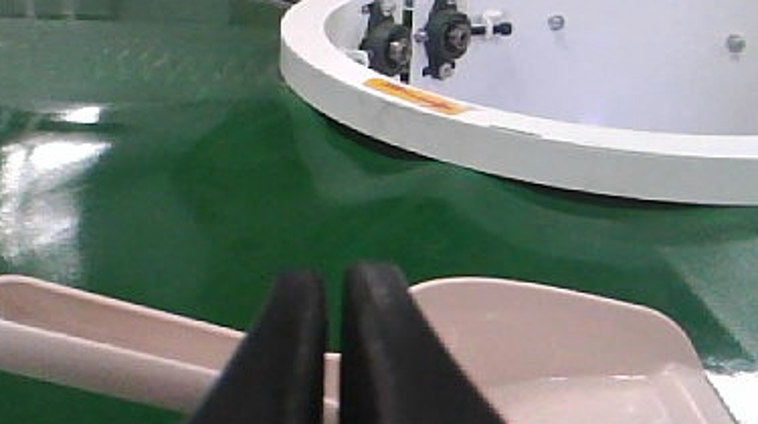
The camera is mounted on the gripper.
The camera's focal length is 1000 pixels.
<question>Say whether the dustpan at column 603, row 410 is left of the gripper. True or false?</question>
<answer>false</answer>
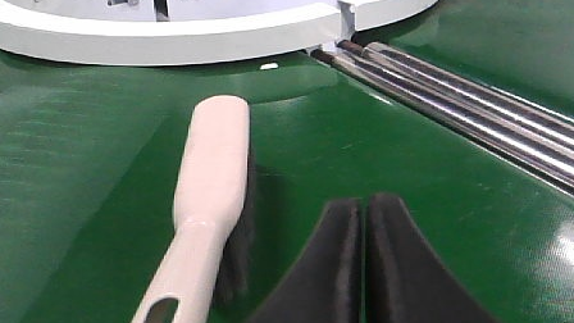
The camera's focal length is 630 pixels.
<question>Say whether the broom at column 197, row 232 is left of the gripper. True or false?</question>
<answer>true</answer>
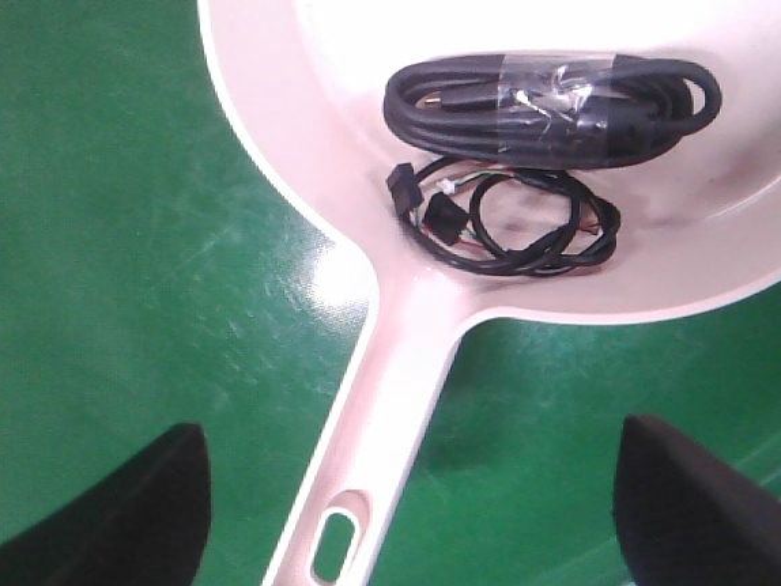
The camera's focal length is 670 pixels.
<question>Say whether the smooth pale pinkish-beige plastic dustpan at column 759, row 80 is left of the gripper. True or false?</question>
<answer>false</answer>
